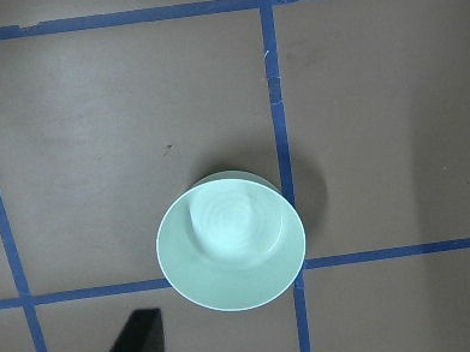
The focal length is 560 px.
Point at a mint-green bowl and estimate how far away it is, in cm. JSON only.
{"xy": [230, 242], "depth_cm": 48.9}
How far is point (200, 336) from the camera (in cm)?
52.0
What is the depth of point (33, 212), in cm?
47.2
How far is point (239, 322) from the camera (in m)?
0.52
